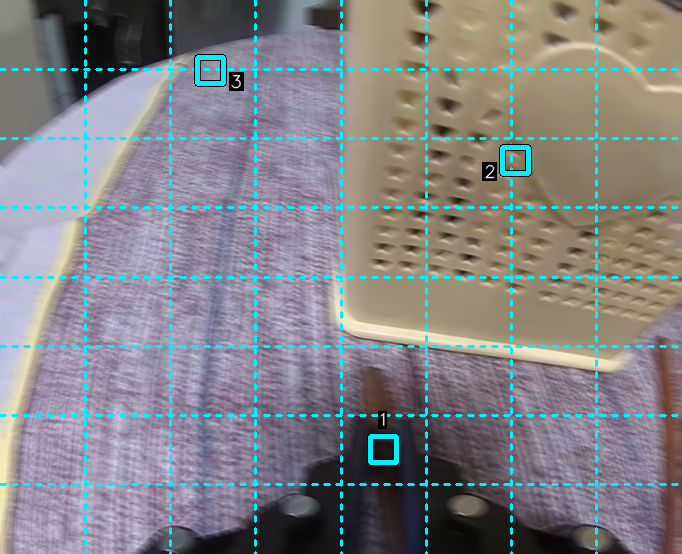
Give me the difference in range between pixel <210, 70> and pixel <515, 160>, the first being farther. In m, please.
0.256 m
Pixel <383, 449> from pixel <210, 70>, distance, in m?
0.369 m
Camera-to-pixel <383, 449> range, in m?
0.120 m
